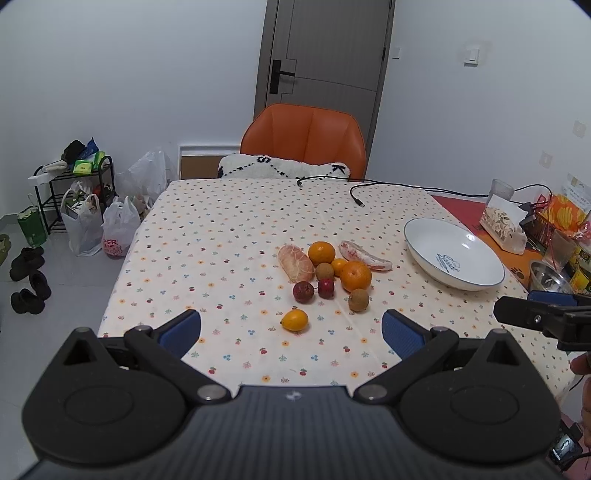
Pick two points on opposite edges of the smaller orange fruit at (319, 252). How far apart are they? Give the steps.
Real span ≈ 3.8 cm
Edge pixels: (308, 255), (334, 250)
Apparent span = sqrt((334 - 308)^2 + (255 - 250)^2) = 26 px
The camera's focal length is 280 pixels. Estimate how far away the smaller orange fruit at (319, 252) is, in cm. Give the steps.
Depth = focal length * real span / apparent span = 280 * 3.8 / 26 = 40.9 cm
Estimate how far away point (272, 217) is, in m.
0.501
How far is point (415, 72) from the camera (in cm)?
129.4
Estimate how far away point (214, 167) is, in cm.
166.6
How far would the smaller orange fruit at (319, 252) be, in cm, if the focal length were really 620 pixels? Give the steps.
Depth = focal length * real span / apparent span = 620 * 3.8 / 26 = 90.6 cm
